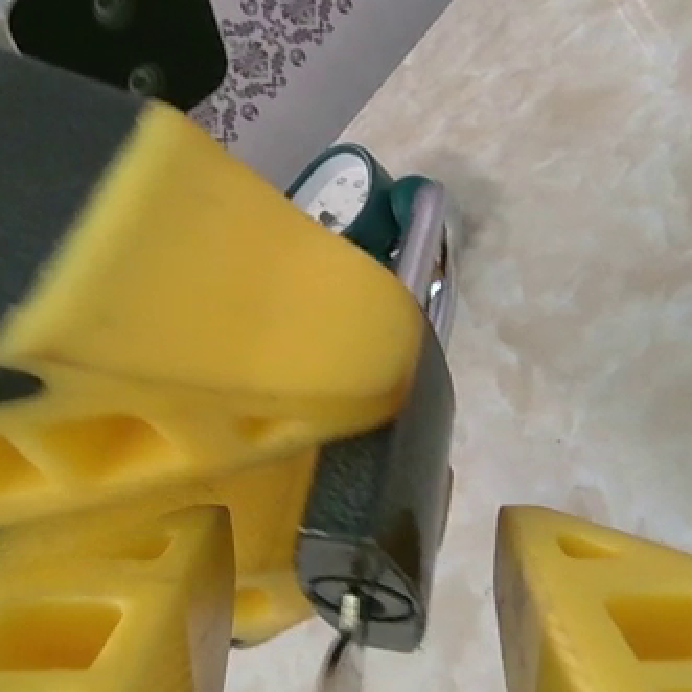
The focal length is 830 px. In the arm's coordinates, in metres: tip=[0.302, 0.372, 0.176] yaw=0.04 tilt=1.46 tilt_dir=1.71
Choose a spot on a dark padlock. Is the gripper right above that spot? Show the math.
Dark padlock: pixel (375, 515)
Spot straight below the gripper: (365, 547)
Gap right in the picture ≈ 0.010 m
Gap up in the picture ≈ -0.007 m, after correcting for the viewing angle (in raw pixels, the point is above the landing spot)
Picture right, in the arm's axes = (cos(yaw), sin(yaw)) = (cos(0.04), sin(0.04)) = (0.999, 0.040)
Picture up, in the arm's axes = (-sin(yaw), cos(yaw)) = (-0.040, 0.999)
Move = gap right × picture right + gap up × picture up = 0.010 × (0.999, 0.040) + (-0.007) × (-0.040, 0.999) = (0.010, -0.007) m
New position = tip + move = (0.302, 0.372) + (0.010, -0.007) = (0.312, 0.365) m
Length of the move = √(0.010² + (-0.007)²) = 0.012 m
Lined up (within 0.02 m)? 0.012 < 0.02, so yes
